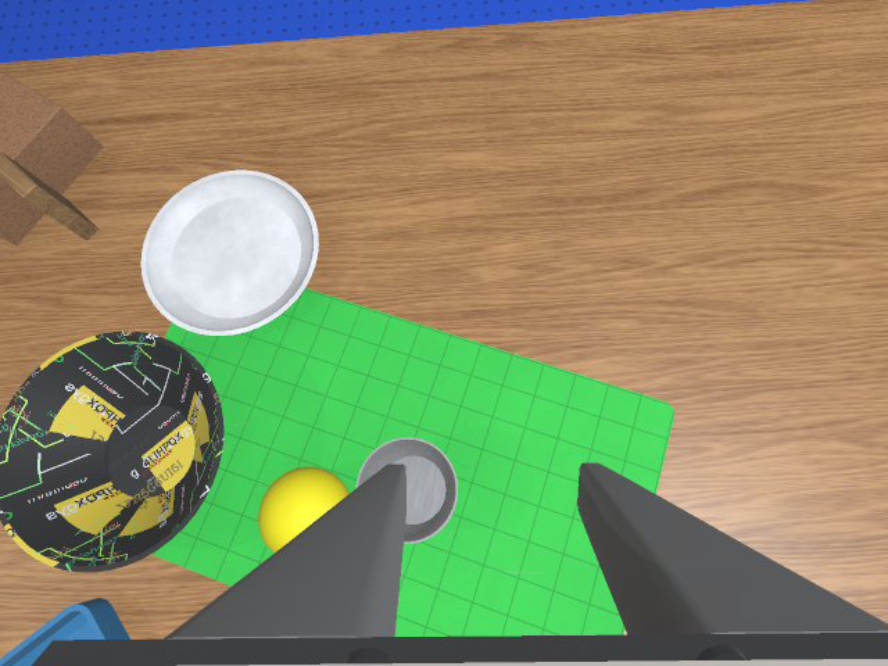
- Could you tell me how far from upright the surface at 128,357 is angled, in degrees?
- 38°
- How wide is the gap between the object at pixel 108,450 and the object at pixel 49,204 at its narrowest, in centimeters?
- 11 cm
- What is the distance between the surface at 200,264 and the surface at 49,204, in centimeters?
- 11 cm
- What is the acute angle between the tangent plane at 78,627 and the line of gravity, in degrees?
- 89°
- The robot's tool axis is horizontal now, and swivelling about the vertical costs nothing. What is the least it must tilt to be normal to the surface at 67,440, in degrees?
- 39°
